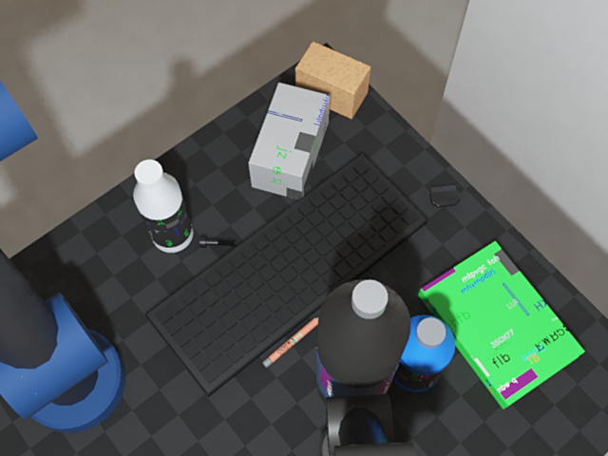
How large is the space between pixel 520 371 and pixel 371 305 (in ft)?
1.142

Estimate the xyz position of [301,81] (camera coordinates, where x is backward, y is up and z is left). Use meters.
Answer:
(-1.094, 0.201, 0.003)

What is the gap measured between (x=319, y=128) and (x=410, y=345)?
1.075 ft

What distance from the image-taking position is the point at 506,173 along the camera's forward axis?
169.0cm

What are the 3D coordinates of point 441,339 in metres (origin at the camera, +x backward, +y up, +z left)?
(-0.835, -0.117, -0.144)

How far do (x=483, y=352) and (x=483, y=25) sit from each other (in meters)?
0.717

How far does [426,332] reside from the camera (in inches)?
33.01

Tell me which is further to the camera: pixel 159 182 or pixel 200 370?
pixel 200 370

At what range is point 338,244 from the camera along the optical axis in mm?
1022

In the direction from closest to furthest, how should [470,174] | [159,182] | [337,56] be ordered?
[159,182] → [337,56] → [470,174]

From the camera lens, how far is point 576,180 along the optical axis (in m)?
1.501

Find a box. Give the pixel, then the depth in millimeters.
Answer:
(333,78), 1065 millimeters

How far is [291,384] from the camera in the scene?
37.95 inches

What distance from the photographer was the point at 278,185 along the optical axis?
1.043 meters

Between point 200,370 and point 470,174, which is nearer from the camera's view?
point 200,370

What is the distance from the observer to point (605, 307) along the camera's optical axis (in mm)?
1696

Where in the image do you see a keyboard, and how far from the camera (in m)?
(284,273), 1.004 m

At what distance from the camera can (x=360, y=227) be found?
103.2 cm

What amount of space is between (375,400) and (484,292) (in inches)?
11.85
